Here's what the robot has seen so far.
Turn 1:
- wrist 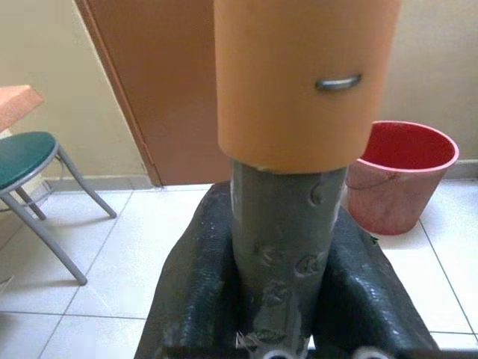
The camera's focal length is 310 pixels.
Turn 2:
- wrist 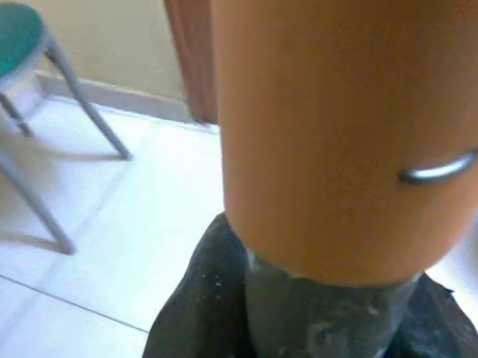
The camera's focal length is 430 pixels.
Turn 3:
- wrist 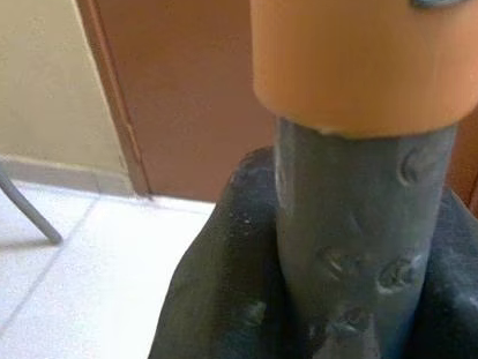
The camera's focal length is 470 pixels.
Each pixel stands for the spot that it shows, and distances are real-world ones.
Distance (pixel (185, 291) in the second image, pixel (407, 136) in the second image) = 4 centimetres
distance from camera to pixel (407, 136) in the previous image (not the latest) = 5 centimetres
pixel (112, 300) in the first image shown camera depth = 97 centimetres
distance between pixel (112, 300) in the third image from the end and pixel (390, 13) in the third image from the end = 110 centimetres
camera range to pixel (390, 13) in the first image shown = 5 centimetres
